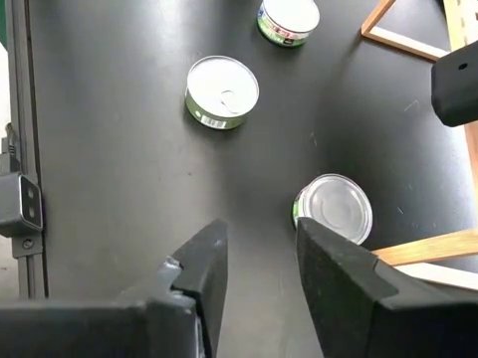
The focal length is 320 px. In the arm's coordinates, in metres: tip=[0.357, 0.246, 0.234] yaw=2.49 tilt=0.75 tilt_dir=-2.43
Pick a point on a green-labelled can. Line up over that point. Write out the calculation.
Green-labelled can: at (287, 16)
Spot straight below the gripper: (201, 280)
Error right in the image: about 0.104 m
Error up in the image: about 0.353 m
Image right, in the arm's axes = (cos(yaw), sin(yaw)) = (cos(2.49), sin(2.49)) = (-0.795, 0.606)
Image up, in the arm's axes = (-sin(yaw), cos(yaw)) = (-0.606, -0.795)
Move = error right * image right + error up * image up = 0.104 * (-0.795, 0.606) + 0.353 * (-0.606, -0.795) = (-0.297, -0.218) m
New position = tip + move = (0.357, 0.246) + (-0.297, -0.218) = (0.060, 0.028) m
Length of the move = sqrt((-0.297)^2 + (-0.218)^2) = 0.368 m
Lined up to begin with (within 0.02 m)? 0.368 >= 0.02, so no
